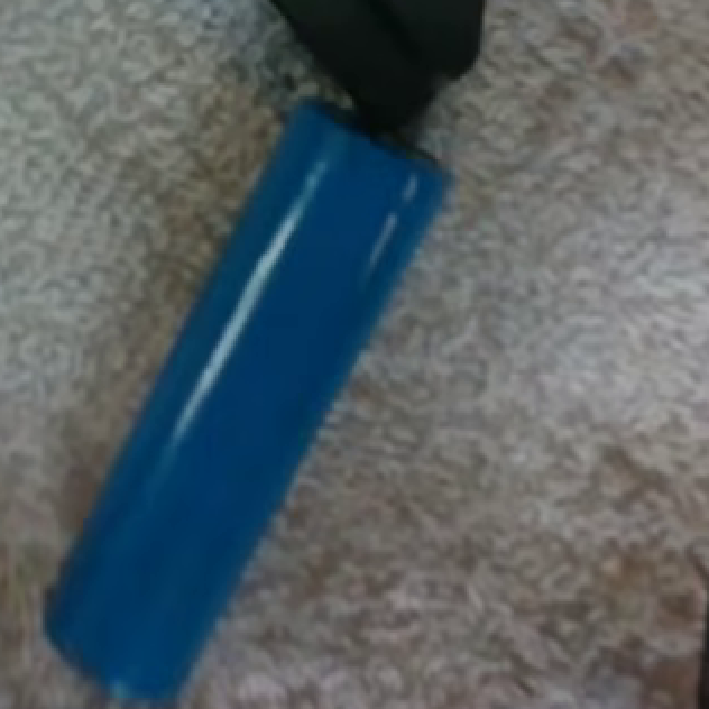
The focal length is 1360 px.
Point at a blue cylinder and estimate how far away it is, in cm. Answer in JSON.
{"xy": [344, 205], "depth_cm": 13.5}
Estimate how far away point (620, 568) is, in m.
0.15
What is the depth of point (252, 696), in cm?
15.9
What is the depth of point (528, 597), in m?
0.16
